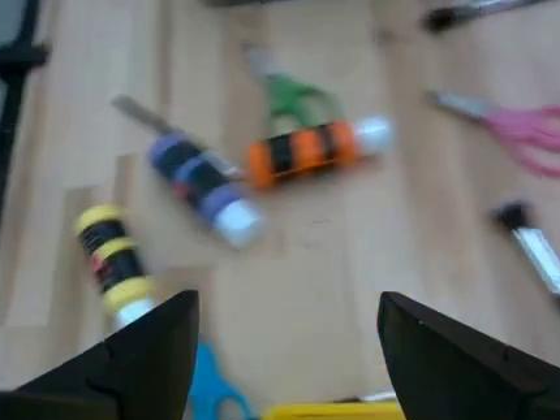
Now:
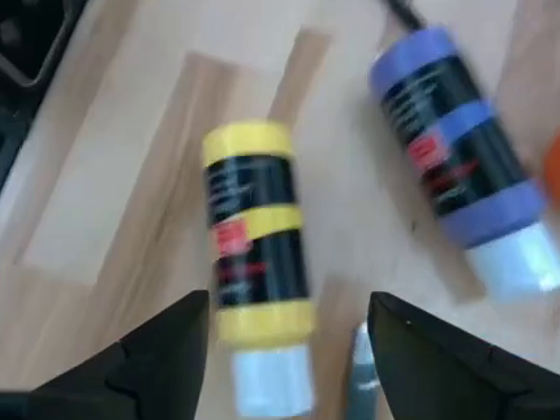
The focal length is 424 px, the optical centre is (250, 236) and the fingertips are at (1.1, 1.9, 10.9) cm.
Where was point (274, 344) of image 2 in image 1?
[130, 300]
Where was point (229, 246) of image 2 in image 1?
[98, 265]
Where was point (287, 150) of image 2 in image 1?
[116, 215]
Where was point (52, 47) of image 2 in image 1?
out of view
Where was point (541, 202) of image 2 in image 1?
[247, 189]
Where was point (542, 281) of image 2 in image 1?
[248, 222]
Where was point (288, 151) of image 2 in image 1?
[117, 215]
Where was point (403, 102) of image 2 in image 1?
[164, 169]
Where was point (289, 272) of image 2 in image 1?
[128, 266]
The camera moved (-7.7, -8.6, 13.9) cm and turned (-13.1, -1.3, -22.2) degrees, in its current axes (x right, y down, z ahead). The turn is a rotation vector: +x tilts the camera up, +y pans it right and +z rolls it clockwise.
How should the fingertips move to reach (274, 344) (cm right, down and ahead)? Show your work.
Same point in image 1: (130, 300)
Lens distortion: small
Corrected for the turn = (130, 300) rotated by (13.1, 1.3, 22.2) degrees = (143, 157)
Shift in y = 157 − 344 = -187 px
Pixels from centre = 157 − 236 = -79 px
Depth = (focal length × move down − pixels from centre × move ahead) / shift = (424 × (-8.6) − (-79) × 13.9) / (-187) = (-3646.4 − (-1098.1)) / (-187) = -2548.3 / (-187) = 13.6 cm
Right of the camera = (x − centre x) × depth / focal length = (274 − 250) × 13.6 / 424 = 0.8 cm
Down from the camera = (y − centre y) × depth / focal length = (344 − 236) × 13.6 / 424 = 3.5 cm
From the fingertips = (right, down, depth) − fingertips = (0.8, 3.5, 13.6) − (1.1, 1.9, 10.9) = (-0.3, 1.6, 2.7) cm
Between the fingers? no
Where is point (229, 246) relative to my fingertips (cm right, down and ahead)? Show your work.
Same point in image 1: (98, 265)
Lens distortion: small
Corrected for the turn = (98, 265) rotated by (13.1, 1.3, 22.2) degrees = (124, 111)
Shift in y = 111 − 246 = -135 px
Pixels from centre = 111 − 236 = -125 px
Depth = (focal length × move down − pixels from centre × move ahead) / shift = (424 × (-8.6) − (-125) × 13.9) / (-135) = (-3646.4 − (-1737.5)) / (-135) = -1908.9 / (-135) = 14.1 cm
Right of the camera = (x − centre x) × depth / focal length = (229 − 250) × 14.1 / 424 = -0.7 cm
Down from the camera = (y − centre y) × depth / focal length = (246 − 236) × 14.1 / 424 = 0.3 cm
From the fingertips = (right, down, depth) − fingertips = (-0.7, 0.3, 14.1) − (1.1, 1.9, 10.9) = (-1.8, -1.6, 3.2) cm
Between the fingers? no
